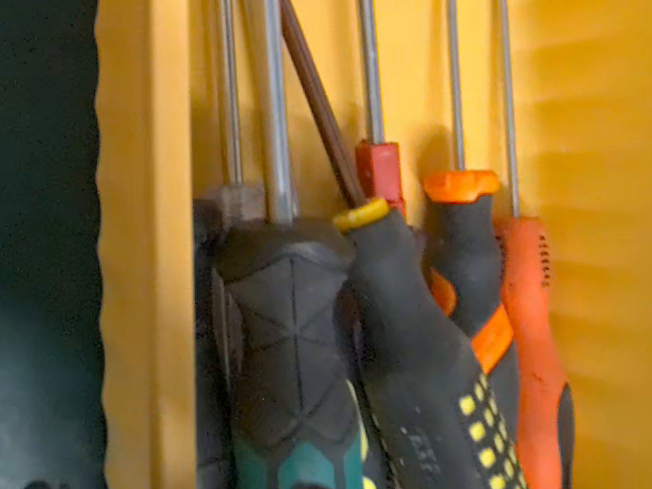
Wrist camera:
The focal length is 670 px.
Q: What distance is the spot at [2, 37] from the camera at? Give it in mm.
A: About 131 millimeters from the camera.
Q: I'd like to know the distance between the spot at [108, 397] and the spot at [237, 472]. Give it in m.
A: I'd say 0.031 meters.
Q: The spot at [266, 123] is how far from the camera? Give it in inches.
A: Somewhere near 6.1 inches.
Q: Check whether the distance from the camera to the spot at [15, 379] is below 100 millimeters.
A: No
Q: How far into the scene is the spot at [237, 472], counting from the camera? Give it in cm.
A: About 14.1 centimeters.
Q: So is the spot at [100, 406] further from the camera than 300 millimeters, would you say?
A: No
